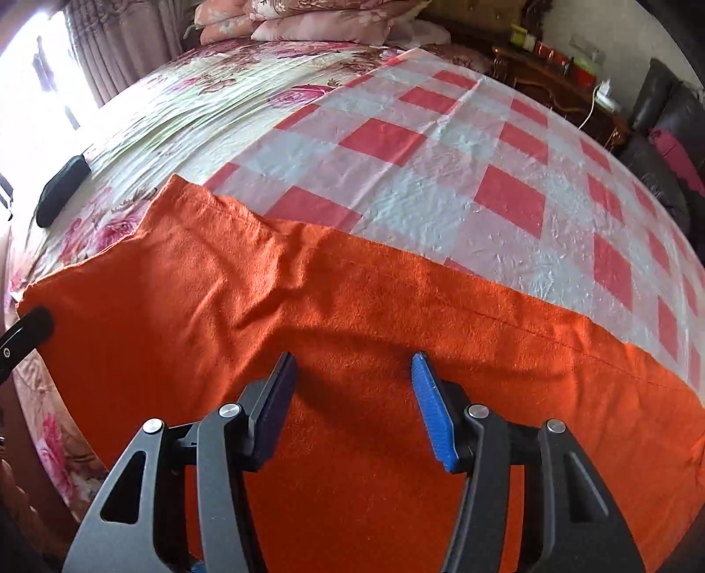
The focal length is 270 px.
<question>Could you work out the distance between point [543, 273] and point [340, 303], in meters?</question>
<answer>Straight line: 0.136 m.</answer>
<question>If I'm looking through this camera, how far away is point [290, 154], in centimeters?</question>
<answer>Looks like 19.4 cm.</answer>
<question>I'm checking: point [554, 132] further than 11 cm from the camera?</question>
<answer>yes</answer>
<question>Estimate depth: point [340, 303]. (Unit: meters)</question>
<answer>The depth is 0.131 m.</answer>
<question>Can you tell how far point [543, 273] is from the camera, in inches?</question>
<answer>Estimated at 6.0 in.</answer>
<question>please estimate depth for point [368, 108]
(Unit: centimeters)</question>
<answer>That's 22.4 cm.</answer>
